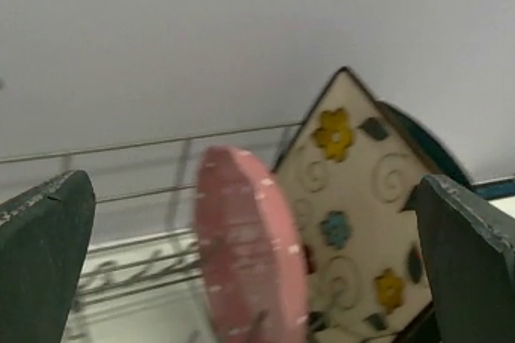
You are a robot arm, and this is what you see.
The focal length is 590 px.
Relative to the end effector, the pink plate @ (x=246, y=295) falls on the left.
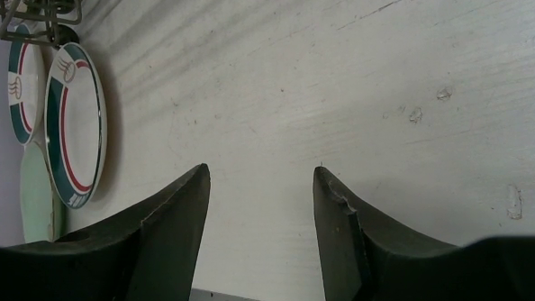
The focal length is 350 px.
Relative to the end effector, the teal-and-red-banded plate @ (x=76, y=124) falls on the left.
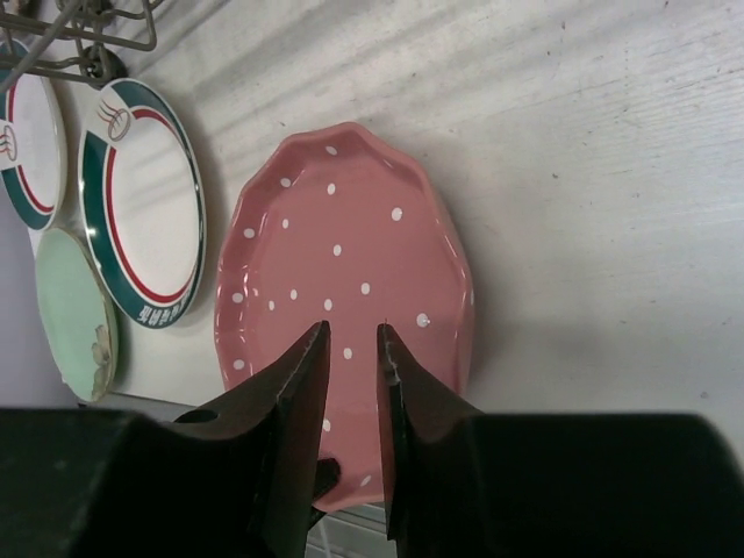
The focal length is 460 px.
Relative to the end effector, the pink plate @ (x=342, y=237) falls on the left.
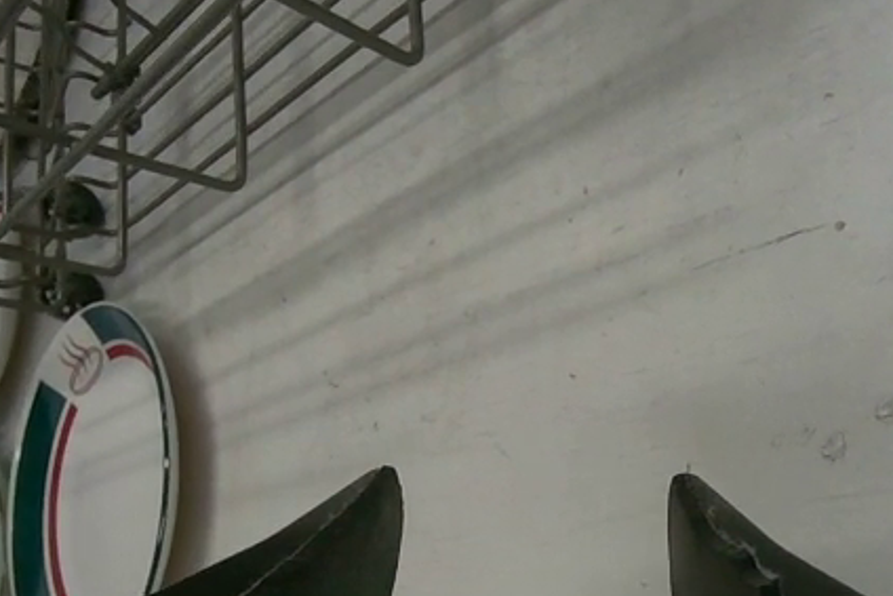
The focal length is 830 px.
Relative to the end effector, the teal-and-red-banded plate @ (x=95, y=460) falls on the left.
